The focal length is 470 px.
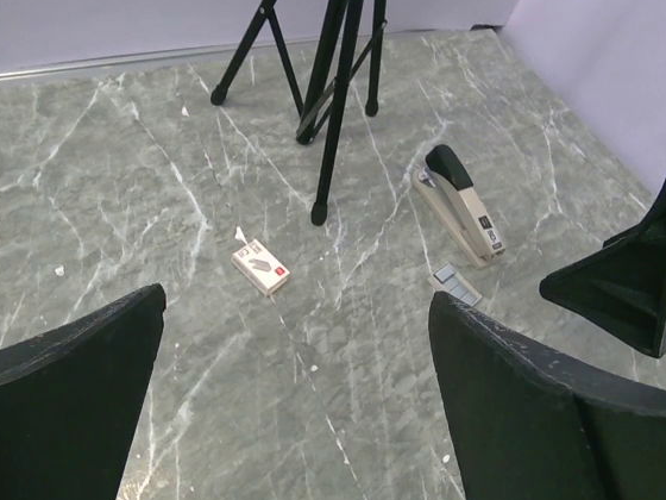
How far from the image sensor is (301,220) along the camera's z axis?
20.74 inches

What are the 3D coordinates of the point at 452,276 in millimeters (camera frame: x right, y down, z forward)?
(132, 29, 522)

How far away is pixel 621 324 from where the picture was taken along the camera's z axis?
269mm

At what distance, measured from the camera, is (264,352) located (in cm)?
43.5

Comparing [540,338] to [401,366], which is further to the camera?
[540,338]

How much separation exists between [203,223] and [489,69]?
56.6 centimetres

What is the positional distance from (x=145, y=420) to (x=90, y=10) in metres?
0.487

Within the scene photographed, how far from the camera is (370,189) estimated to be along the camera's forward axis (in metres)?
0.576

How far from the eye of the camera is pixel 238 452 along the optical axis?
384 millimetres

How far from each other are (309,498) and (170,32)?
591 mm

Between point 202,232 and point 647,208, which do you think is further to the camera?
point 647,208

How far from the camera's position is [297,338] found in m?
0.451

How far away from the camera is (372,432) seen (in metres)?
0.420

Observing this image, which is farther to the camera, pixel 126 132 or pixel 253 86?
pixel 253 86

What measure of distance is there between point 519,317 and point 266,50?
502 mm

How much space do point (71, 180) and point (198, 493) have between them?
1.120 ft

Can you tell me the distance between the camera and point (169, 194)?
0.504 metres

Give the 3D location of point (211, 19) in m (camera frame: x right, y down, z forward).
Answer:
(-0.170, -0.321, 0.634)

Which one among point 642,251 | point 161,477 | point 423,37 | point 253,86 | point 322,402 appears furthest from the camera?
point 423,37

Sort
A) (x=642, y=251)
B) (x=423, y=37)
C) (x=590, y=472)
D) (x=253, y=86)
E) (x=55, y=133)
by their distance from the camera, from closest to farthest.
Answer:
(x=590, y=472) < (x=642, y=251) < (x=55, y=133) < (x=253, y=86) < (x=423, y=37)

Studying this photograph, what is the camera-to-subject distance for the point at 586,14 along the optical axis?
29.64 inches

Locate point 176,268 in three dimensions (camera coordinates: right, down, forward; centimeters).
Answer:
(-15.6, 1.8, 45.9)

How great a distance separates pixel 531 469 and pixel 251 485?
0.345 meters
